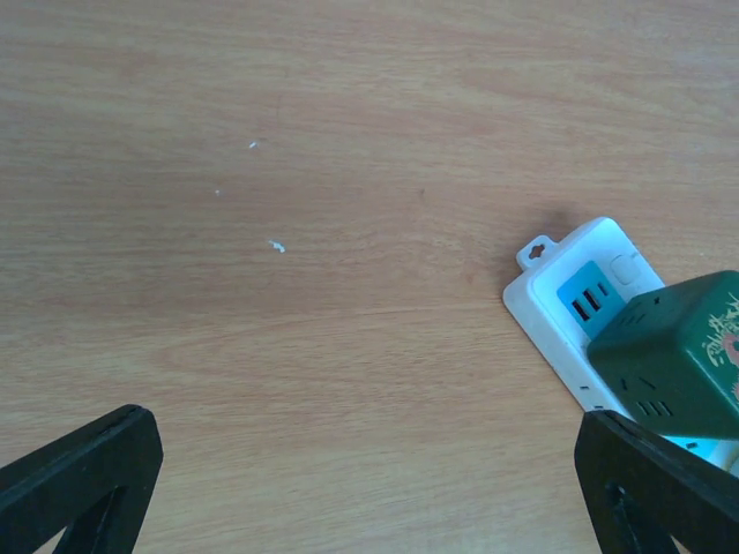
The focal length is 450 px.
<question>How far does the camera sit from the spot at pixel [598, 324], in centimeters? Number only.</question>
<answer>24.0</answer>
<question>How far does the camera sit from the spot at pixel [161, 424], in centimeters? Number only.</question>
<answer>20.3</answer>
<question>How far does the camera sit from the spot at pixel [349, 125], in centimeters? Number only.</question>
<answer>26.9</answer>
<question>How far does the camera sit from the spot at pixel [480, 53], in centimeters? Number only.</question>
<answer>31.1</answer>
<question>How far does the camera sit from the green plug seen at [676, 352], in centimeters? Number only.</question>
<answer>18.2</answer>
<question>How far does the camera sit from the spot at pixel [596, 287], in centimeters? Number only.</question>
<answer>24.5</answer>
